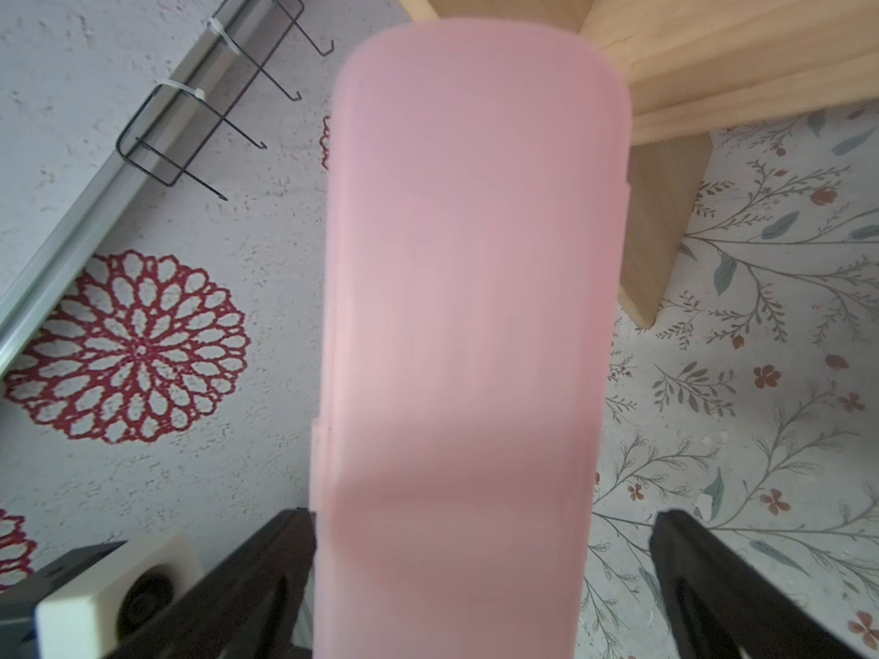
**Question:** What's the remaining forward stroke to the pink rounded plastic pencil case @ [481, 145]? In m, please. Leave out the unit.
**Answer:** 0.034

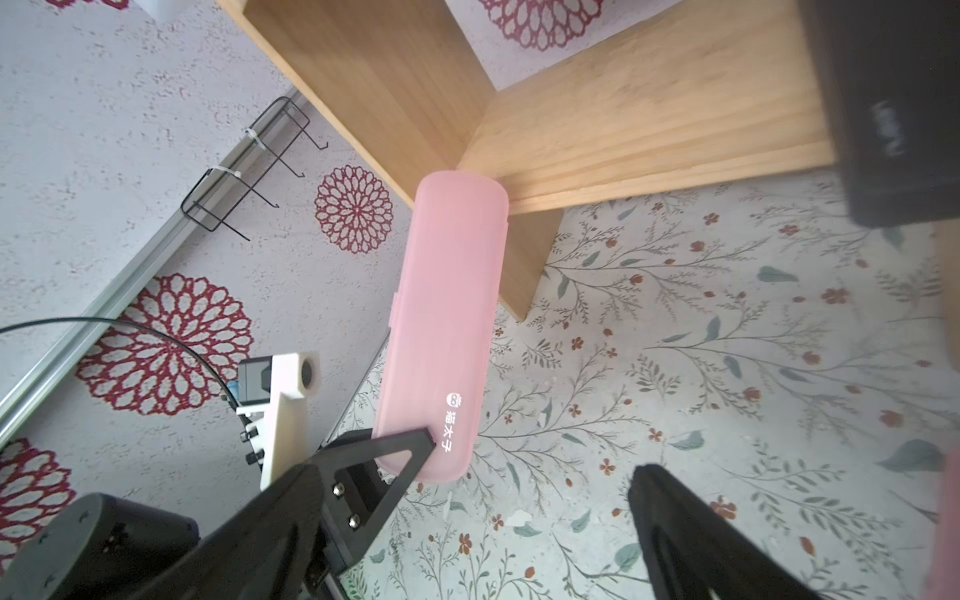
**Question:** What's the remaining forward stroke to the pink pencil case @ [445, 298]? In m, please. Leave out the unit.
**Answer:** 0.170

